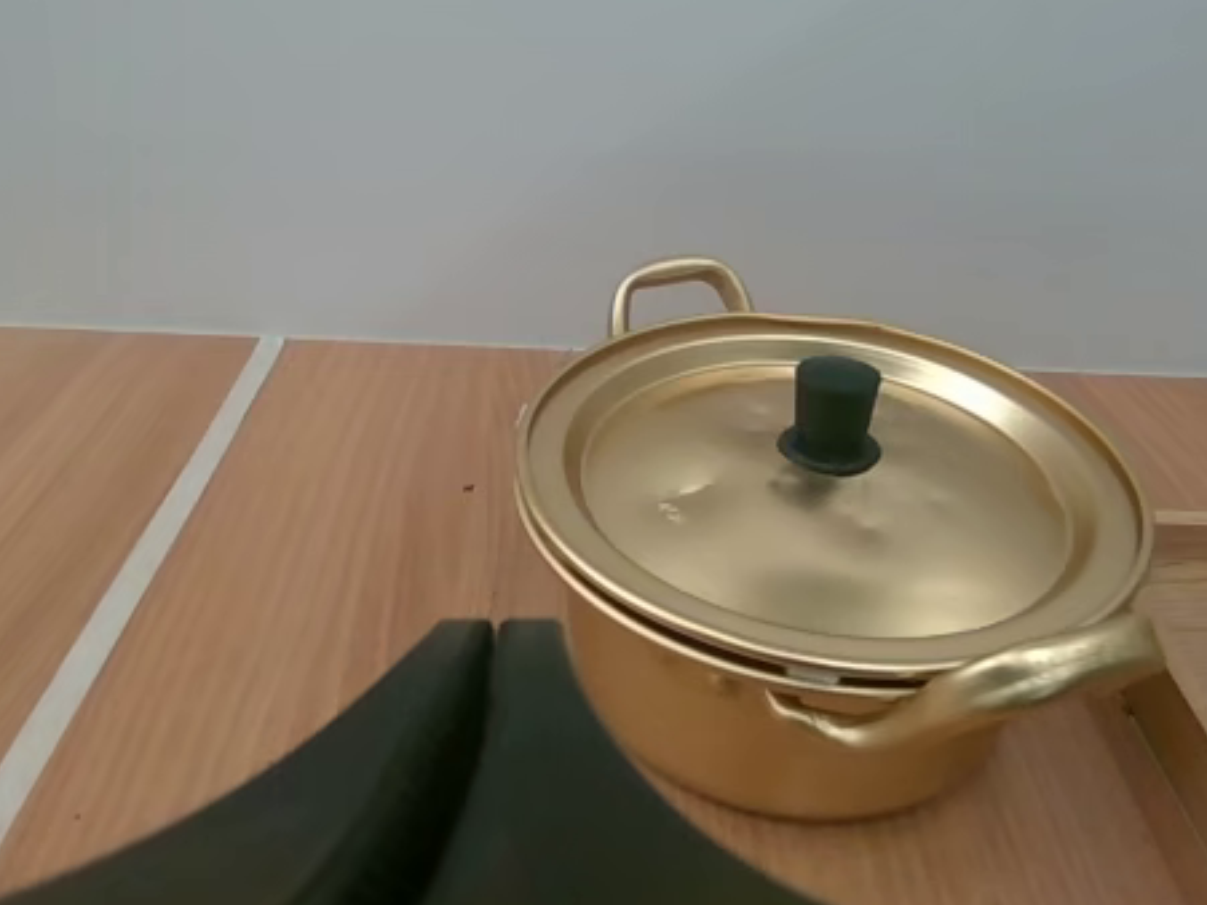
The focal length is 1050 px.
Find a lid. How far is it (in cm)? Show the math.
Location: (715, 472)
Opposite edges: (543, 394), (1126, 597)
Span in pixels = sqrt((1126 - 543)**2 + (597 - 394)**2) = 617 px
Physical span ~ 16.8 cm
Distance from the camera = focal length * physical span / span in pixels = 1050 * 16.8 / 617 = 28.6 cm
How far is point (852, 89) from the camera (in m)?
0.44
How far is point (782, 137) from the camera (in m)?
0.45
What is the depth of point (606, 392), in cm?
32.3
